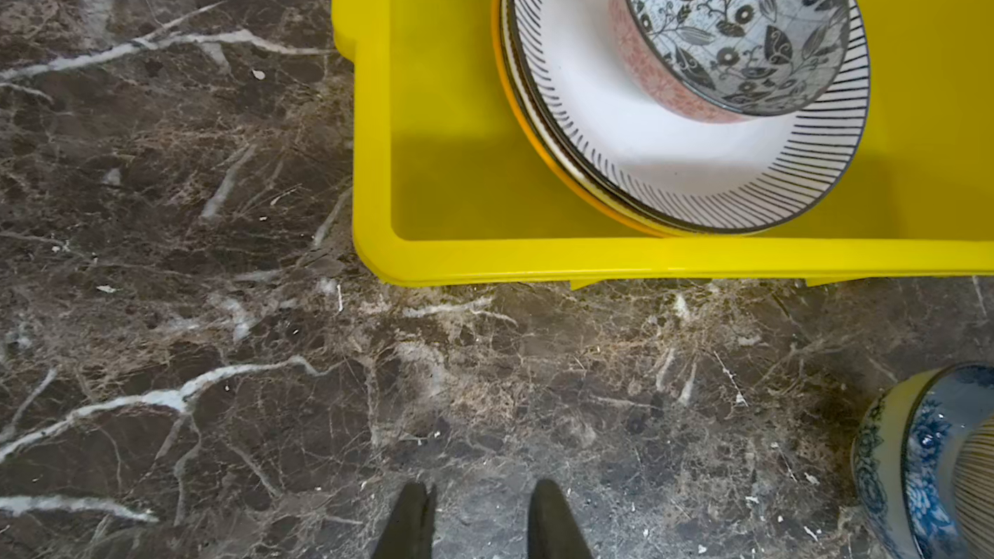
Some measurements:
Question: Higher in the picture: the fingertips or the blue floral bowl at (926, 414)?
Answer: The blue floral bowl at (926, 414)

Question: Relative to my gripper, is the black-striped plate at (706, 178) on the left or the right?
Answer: Right

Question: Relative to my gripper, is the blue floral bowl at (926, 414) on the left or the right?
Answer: Right

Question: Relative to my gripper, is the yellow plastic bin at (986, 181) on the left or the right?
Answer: Right

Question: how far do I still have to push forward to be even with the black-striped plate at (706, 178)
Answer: 17.5 cm

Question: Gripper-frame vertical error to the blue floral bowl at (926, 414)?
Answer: Down 8.3 cm

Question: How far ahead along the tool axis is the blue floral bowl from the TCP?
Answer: 10.4 cm

